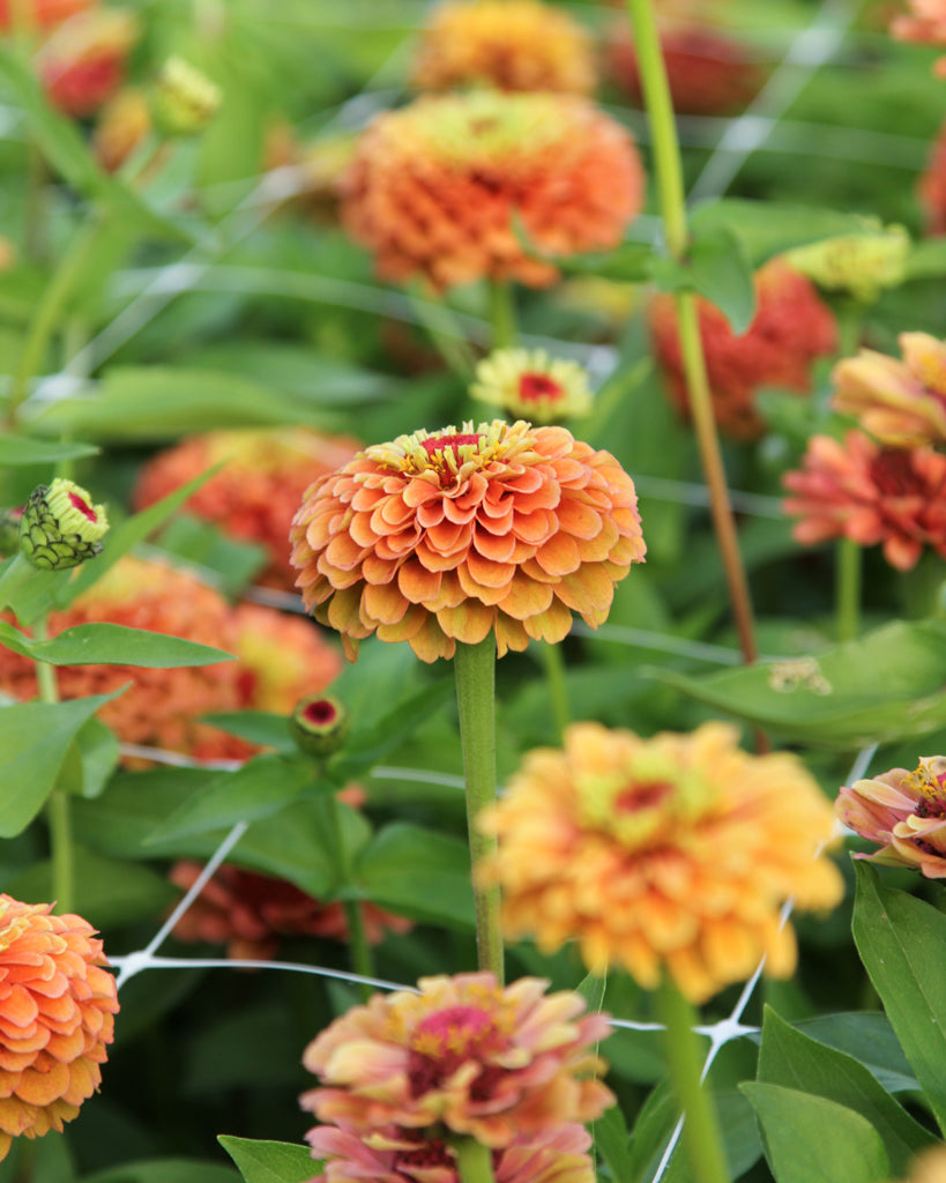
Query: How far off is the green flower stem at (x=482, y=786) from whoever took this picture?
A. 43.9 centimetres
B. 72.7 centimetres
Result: A.
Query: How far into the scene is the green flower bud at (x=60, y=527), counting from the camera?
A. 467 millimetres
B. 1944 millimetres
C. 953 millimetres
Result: A.
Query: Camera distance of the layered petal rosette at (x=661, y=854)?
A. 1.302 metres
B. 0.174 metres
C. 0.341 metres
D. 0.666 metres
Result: C.
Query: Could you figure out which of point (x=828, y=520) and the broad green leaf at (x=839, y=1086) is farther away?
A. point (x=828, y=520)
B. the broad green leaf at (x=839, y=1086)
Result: A.
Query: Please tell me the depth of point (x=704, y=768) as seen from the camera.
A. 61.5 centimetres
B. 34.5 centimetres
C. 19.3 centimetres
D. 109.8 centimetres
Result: B.
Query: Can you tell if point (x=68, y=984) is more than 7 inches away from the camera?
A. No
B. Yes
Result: B.
